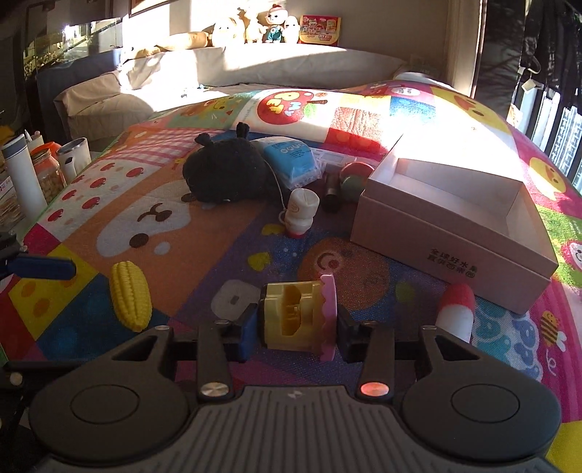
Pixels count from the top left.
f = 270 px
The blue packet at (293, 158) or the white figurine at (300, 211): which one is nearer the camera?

The white figurine is closest.

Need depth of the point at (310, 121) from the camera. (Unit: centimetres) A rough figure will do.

48 centimetres, roughly.

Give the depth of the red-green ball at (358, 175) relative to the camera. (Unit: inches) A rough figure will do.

Maybe 12 inches.

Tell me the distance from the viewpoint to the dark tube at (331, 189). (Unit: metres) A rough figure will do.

0.30 metres from the camera.

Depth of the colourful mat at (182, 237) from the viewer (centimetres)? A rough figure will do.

Roughly 26 centimetres.

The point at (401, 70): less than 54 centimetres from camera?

no

